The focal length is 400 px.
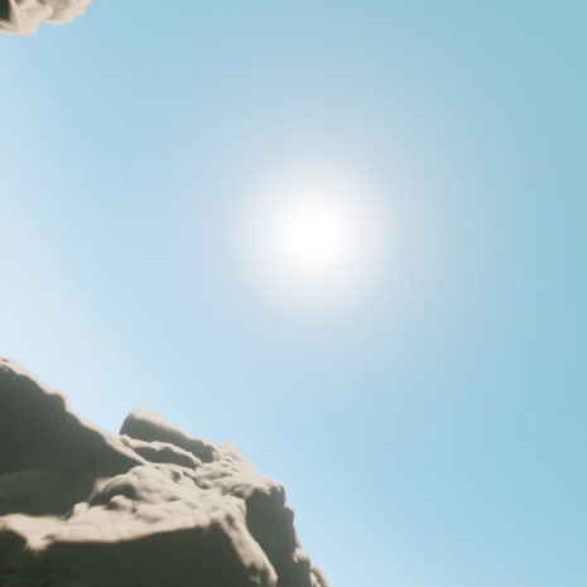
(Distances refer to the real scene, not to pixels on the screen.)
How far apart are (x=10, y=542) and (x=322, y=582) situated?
48.8 metres

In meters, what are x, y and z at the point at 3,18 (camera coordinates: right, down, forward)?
(-14.74, -13.71, 21.38)

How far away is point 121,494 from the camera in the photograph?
38722mm

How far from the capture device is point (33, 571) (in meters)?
27.0

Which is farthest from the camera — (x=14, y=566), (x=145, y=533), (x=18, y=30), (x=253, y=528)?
(x=253, y=528)

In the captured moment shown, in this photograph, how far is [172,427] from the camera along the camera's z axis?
6518cm

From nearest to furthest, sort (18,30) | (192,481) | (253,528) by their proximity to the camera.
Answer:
(18,30), (253,528), (192,481)

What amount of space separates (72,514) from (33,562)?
724 cm

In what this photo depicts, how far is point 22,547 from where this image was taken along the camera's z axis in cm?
2912

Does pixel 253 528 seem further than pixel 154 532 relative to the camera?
Yes

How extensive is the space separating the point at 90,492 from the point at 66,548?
974cm

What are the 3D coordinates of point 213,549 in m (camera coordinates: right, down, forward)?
(-7.70, 24.56, 36.08)

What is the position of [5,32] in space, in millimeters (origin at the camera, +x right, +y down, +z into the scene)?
(-16346, -14557, 23853)

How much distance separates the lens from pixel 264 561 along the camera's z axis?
1537 inches

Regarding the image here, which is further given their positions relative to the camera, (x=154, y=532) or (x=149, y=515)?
(x=149, y=515)

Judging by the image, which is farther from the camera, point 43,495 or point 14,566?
point 43,495

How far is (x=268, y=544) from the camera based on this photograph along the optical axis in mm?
47205

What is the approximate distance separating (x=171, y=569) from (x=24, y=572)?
1151cm

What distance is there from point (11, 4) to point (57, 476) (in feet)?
131

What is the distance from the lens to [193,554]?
34606 mm

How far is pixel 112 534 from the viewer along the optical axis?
32027mm

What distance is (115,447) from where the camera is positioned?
45755 mm

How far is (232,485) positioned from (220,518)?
1071 cm
